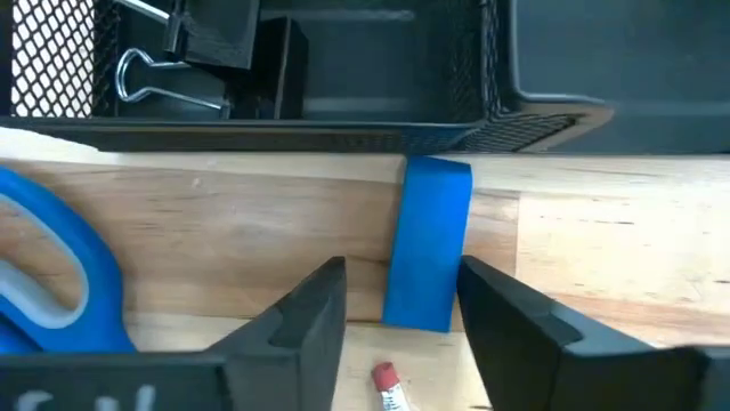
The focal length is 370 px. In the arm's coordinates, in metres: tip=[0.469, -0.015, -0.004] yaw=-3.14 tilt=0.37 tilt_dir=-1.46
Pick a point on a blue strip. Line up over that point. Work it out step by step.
Blue strip: at (428, 242)
Where the gripper would land: (405, 269)
Error right in the picture ≈ 0.007 m
Error up in the picture ≈ 0.008 m
Picture right, in the arm's axes = (cos(yaw), sin(yaw)) = (cos(-3.14), sin(-3.14)) = (-1.000, -0.002)
Picture up, in the arm's axes = (-sin(yaw), cos(yaw)) = (0.002, -1.000)
Move = error right × picture right + error up × picture up = 0.007 × (-1.000, -0.002) + 0.008 × (0.002, -1.000) = (-0.007, -0.008) m
New position = tip + move = (0.469, -0.015) + (-0.007, -0.008) = (0.462, -0.023) m
Distance to move = √((-0.007)² + (-0.008)²) = 0.011 m
Lined up to begin with (within 0.02 m)? 0.011 < 0.02, so yes
